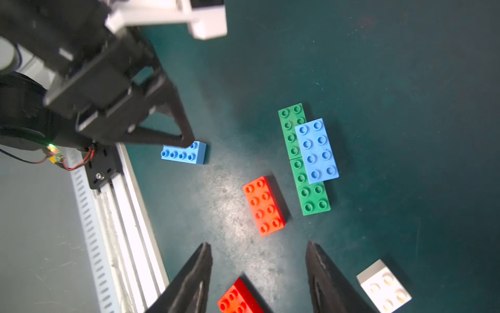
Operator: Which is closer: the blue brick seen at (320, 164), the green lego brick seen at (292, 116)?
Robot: The blue brick
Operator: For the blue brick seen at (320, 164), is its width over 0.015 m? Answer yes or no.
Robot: Yes
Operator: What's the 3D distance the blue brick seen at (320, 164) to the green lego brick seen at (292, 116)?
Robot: Around 7.3 cm
